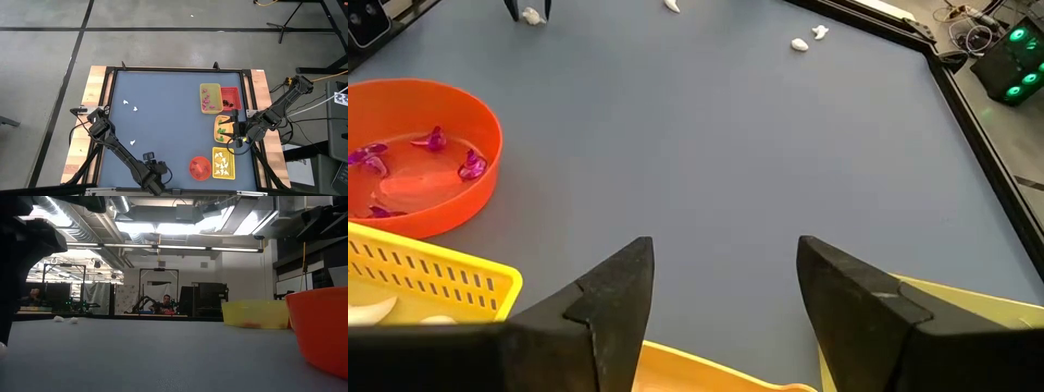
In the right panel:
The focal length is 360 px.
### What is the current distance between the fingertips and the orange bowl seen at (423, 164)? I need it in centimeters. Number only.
27.0

